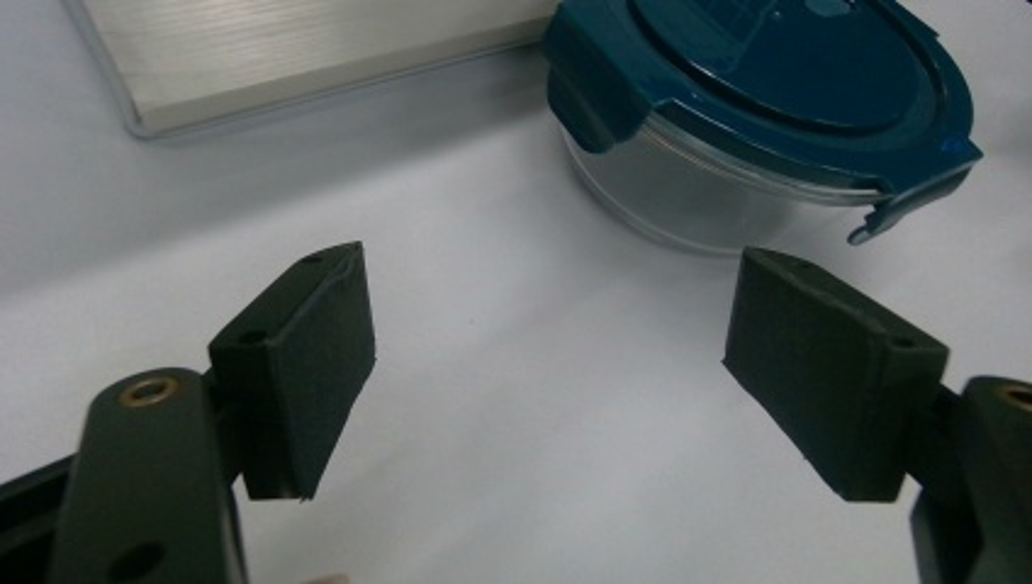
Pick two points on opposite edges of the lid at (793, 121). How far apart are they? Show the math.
Physical size ≈ 13.4 cm
Endpoints: (563, 121), (969, 121)
Size in the image = 969 − 563 = 406 px
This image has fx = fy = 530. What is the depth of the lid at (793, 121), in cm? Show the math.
Depth = focal length × physical size ÷ size in the image = 530 × 13.4 ÷ 406 = 17.5 cm
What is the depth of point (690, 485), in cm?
16.0
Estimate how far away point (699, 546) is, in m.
0.152
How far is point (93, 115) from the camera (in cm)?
18.3
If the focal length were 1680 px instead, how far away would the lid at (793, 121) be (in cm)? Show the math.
Depth = focal length × physical size ÷ size in the image = 1680 × 13.4 ÷ 406 = 55.4 cm
